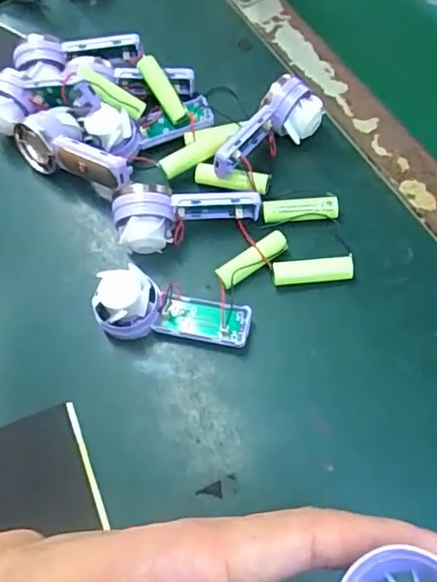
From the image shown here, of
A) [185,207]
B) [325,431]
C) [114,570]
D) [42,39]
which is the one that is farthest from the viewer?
[42,39]

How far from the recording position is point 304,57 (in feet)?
1.511

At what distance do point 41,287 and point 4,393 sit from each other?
0.074m

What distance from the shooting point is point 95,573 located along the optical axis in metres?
0.177

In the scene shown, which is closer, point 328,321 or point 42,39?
point 328,321

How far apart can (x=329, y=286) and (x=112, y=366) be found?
14.2 centimetres

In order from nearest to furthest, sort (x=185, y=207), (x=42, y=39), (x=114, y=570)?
(x=114, y=570), (x=185, y=207), (x=42, y=39)

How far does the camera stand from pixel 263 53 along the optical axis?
1.524ft

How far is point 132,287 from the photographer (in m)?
0.338

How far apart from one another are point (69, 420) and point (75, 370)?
0.030 metres

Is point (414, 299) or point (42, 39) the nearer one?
point (414, 299)

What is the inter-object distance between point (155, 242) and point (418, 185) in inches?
7.26

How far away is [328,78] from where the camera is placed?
44.3 centimetres

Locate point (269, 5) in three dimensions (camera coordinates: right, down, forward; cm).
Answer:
(4.5, -24.6, 48.3)

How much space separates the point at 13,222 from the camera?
41.4 cm

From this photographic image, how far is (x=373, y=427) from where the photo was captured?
0.327 m

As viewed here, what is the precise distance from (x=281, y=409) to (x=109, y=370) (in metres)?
0.105

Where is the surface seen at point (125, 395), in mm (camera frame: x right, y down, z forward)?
(-53, 60, 345)

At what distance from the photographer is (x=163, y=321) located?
35.2 centimetres

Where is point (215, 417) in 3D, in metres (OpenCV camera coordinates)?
(0.000, 0.072, 0.334)

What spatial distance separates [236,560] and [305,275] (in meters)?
0.209

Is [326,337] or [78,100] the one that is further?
[78,100]

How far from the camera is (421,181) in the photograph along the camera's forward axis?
15.35 inches
